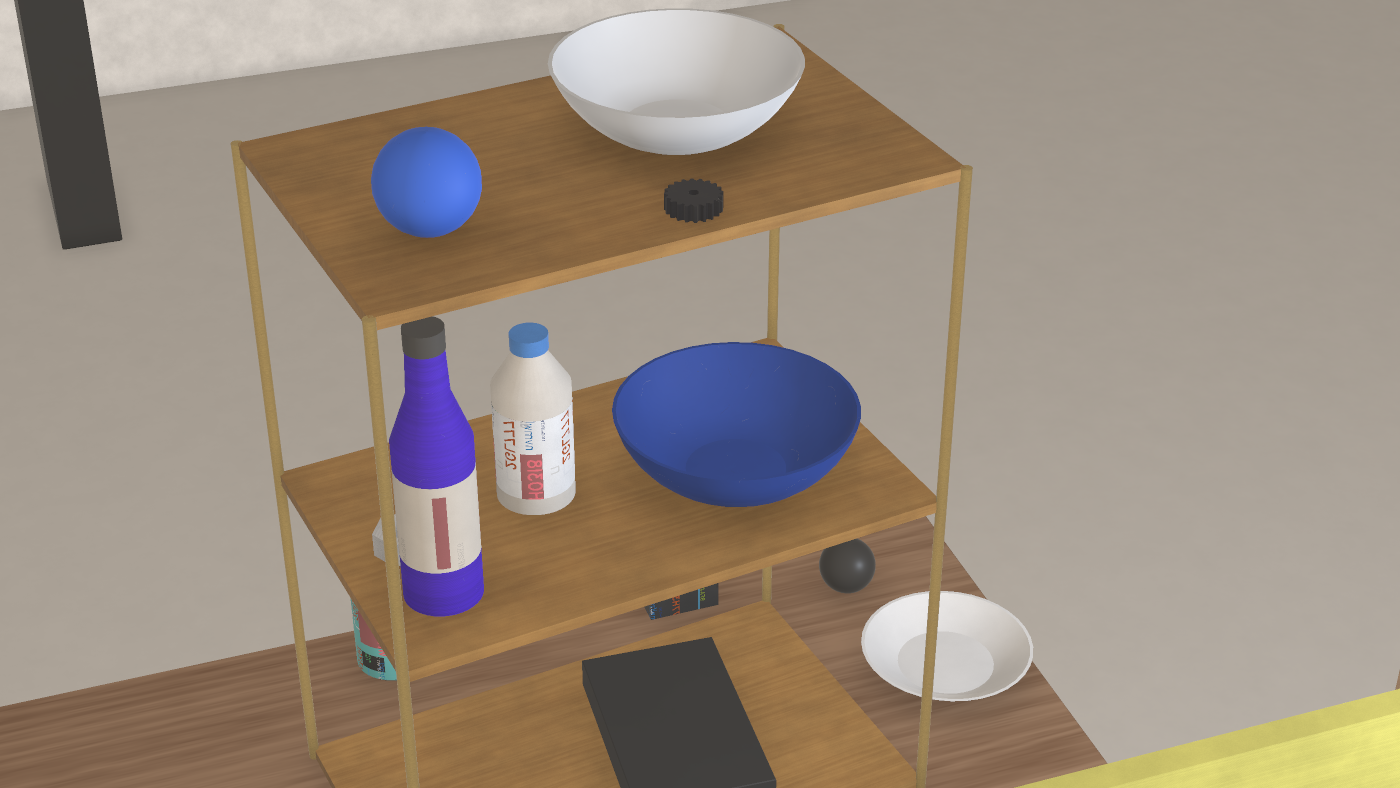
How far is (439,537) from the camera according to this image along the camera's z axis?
1.591 meters

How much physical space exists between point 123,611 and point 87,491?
35.1 centimetres

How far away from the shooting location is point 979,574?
11.880ft

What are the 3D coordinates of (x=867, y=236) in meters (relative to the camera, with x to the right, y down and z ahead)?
(0.343, -0.323, 4.557)

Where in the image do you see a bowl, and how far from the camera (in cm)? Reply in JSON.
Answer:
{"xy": [676, 77], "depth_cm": 168.4}

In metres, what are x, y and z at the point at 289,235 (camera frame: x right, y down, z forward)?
(-0.841, -0.325, 4.559)

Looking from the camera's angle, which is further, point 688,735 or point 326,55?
point 326,55

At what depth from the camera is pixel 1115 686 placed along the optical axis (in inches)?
133.49

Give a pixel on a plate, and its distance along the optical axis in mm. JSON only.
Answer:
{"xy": [964, 646], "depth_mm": 2069}

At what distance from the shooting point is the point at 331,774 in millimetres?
1916

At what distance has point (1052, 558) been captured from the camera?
365.7 centimetres

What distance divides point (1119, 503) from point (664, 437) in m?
2.124

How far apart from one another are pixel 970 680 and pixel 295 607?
0.615 metres

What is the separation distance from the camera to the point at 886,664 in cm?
203.7

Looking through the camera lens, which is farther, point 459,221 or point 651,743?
point 651,743

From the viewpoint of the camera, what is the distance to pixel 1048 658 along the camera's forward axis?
11.304 ft

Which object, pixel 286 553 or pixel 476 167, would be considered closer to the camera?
pixel 476 167

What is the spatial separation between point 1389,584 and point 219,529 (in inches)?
75.81

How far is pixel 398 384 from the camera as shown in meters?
4.093
